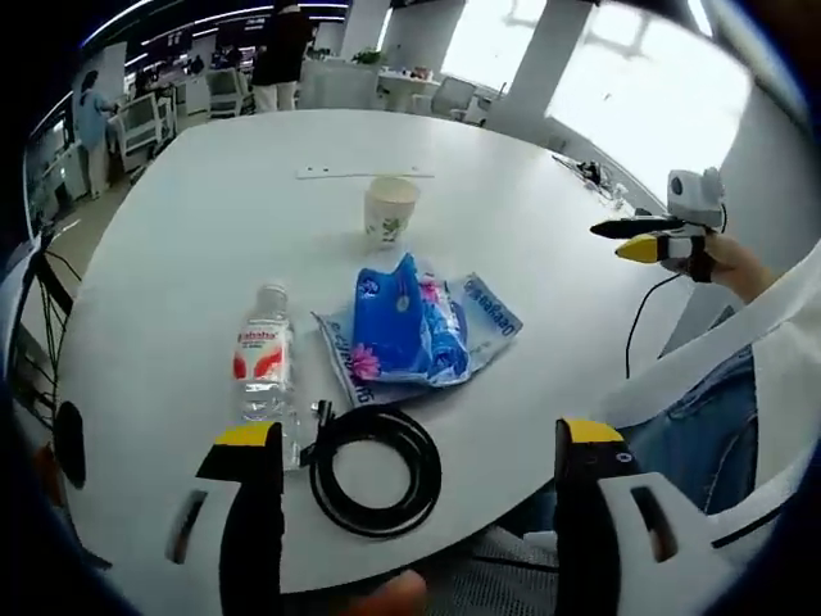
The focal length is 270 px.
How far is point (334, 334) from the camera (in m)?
0.24
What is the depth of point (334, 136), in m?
0.59
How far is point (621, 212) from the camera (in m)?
1.02
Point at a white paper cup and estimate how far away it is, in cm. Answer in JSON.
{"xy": [391, 198], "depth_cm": 31.4}
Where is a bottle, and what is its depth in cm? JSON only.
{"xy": [263, 358], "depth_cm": 17.7}
